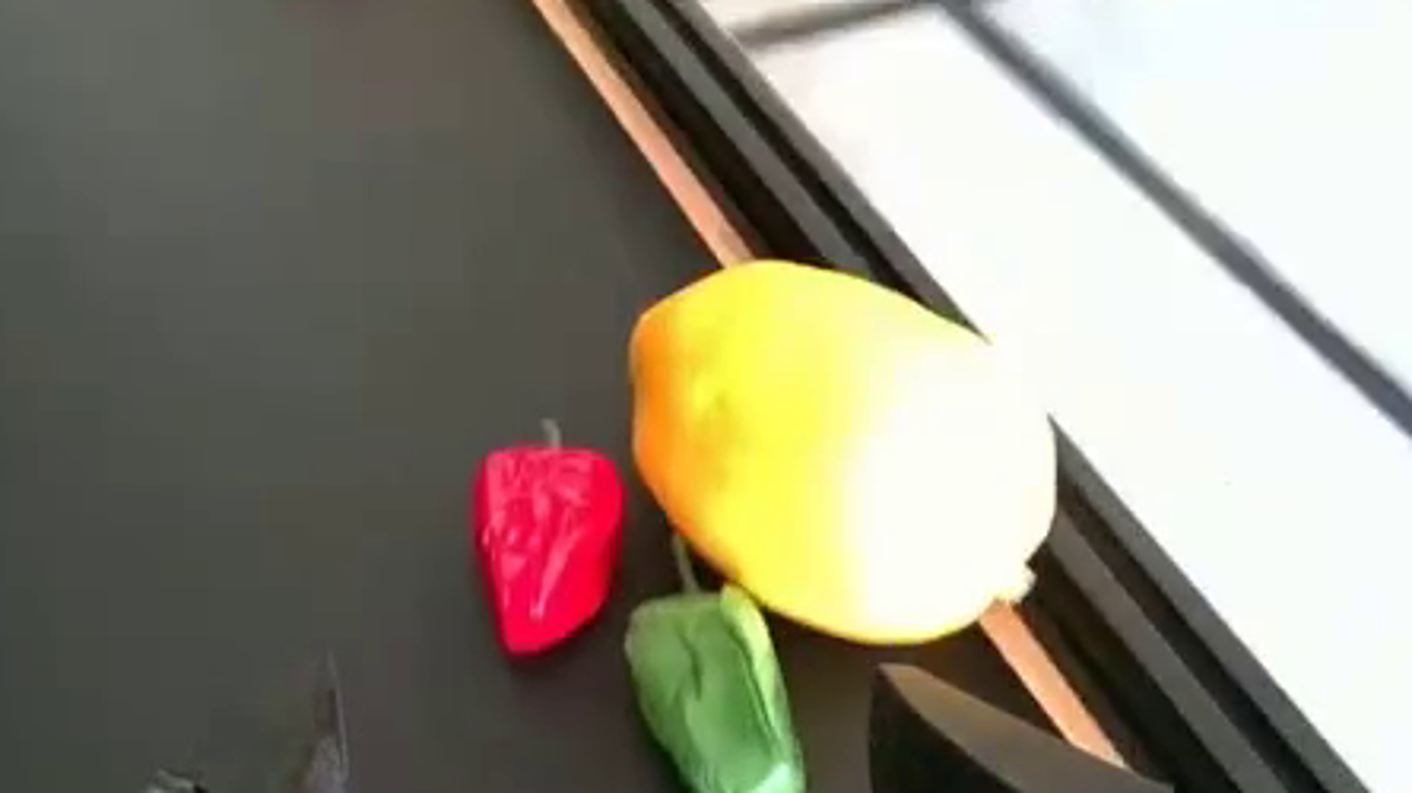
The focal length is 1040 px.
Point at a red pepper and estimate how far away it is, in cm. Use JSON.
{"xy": [547, 490], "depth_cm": 17.9}
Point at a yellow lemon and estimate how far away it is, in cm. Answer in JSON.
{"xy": [842, 436], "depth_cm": 16.1}
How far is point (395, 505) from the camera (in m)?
0.20
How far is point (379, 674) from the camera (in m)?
0.18
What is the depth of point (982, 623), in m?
0.19
